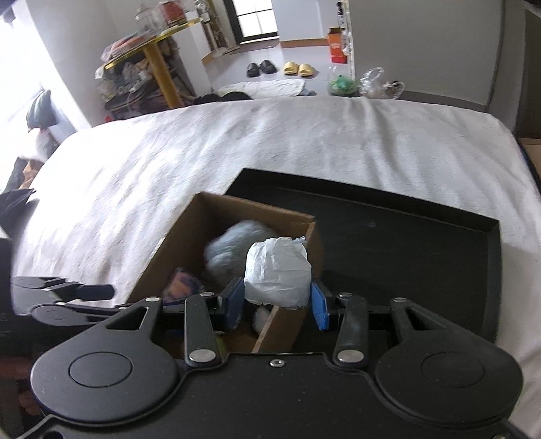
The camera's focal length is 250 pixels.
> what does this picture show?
a black gripper holds a crumpled white object over an open brown box on a table covered with a white cloth.
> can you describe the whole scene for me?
a black two-fingered gripper is holding a white, wrinkled object in front of an open brown box with a few things inside. the box sits by a flat black tray or mat on a white cloth, and part of another black device shows at the left edge. in the background there's a cluttered table with yellowish legs and a couple of pairs of shoes on the floor.
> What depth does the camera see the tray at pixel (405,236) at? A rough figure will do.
30 cm
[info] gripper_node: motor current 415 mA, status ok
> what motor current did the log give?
415 mA
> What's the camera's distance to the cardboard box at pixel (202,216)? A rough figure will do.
30 cm
